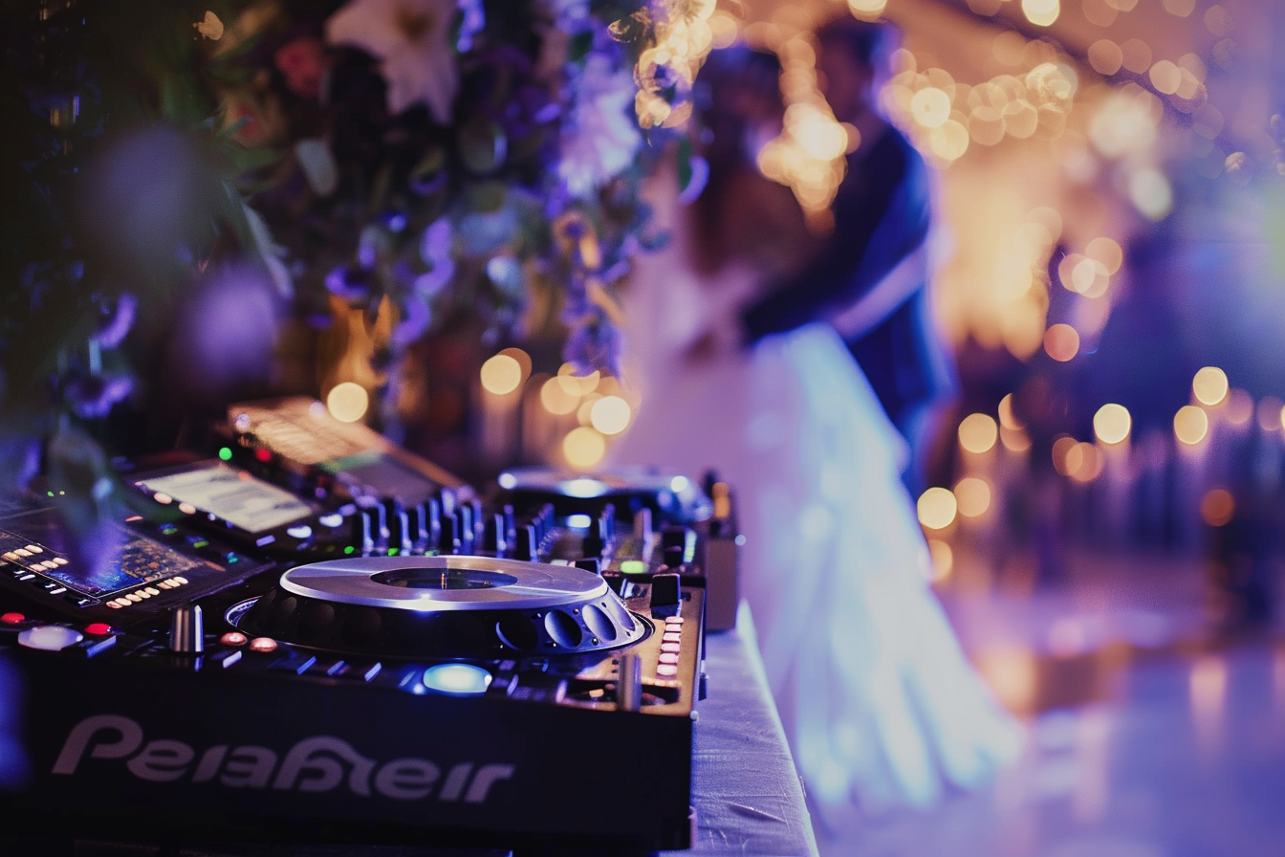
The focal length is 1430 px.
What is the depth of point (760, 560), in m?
2.746
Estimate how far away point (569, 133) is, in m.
1.874
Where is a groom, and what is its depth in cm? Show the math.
Pixel: (873, 248)
Opposite edges: (846, 17), (911, 491)
Apparent span = √((911 − 846)² + (491 − 17)²) = 478 px
Physical span ≈ 107.0 cm
Distance from the camera = focal length × physical span ÷ apparent span = 1430 × 107.0 ÷ 478 = 320.1 cm
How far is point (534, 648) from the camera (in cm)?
125.9
